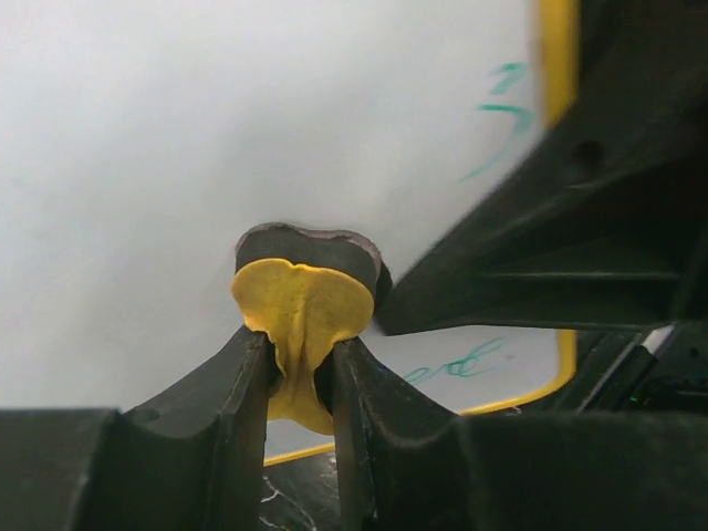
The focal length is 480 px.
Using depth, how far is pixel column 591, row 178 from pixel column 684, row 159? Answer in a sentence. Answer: As the crow flies, pixel column 591, row 178 to pixel column 684, row 159 is 17 mm.
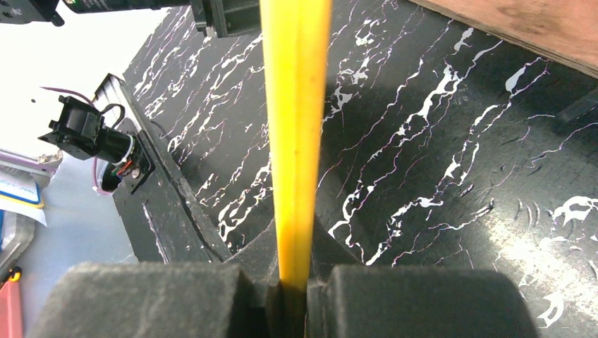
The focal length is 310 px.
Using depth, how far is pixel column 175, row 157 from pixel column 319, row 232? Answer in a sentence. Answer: As the crow flies, pixel column 175, row 157 to pixel column 319, row 232 is 473 mm.
